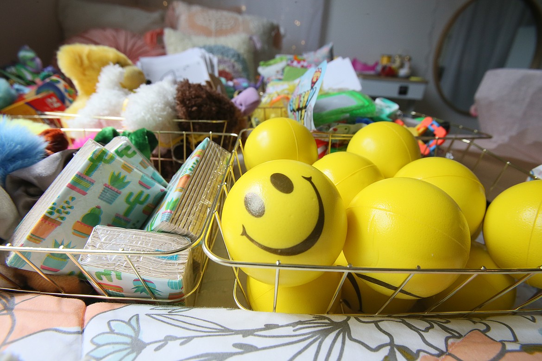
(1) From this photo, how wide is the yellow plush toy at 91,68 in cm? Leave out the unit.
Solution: 12.4
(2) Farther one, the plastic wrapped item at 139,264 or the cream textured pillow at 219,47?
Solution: cream textured pillow
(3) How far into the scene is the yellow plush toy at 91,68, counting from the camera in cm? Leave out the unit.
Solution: 45.8
